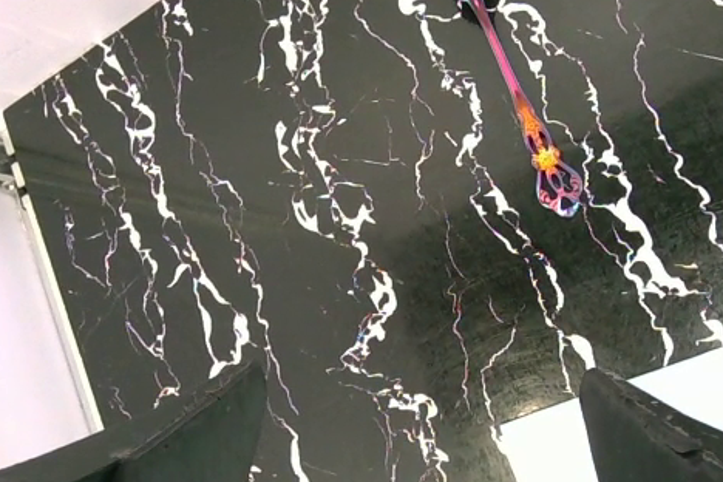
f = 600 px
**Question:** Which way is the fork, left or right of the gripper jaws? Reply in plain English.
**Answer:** Confirmed: right.

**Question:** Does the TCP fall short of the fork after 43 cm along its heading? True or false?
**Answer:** false

